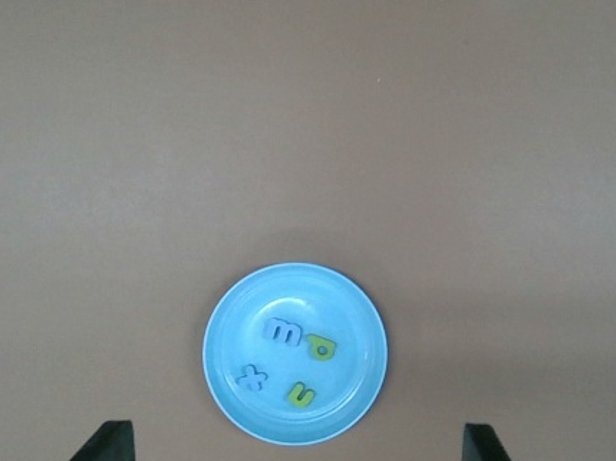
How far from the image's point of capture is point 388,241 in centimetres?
63.1

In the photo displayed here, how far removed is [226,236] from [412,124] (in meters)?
0.248

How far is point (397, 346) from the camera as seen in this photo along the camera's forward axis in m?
0.627

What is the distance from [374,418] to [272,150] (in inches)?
12.83

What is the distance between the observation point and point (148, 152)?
0.635m

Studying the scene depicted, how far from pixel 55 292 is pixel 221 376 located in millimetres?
209

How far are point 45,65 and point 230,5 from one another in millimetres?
218

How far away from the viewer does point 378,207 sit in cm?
63.3

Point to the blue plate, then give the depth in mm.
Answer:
(295, 285), 622 mm

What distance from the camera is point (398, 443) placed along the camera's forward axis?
0.623 m

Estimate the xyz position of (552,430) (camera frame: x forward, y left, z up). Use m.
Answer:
(0.624, -0.283, -0.231)

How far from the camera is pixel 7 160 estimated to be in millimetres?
634

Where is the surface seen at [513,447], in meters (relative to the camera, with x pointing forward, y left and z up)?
(0.623, -0.237, -0.250)

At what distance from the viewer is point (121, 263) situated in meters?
0.631

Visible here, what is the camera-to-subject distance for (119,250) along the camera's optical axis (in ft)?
2.072
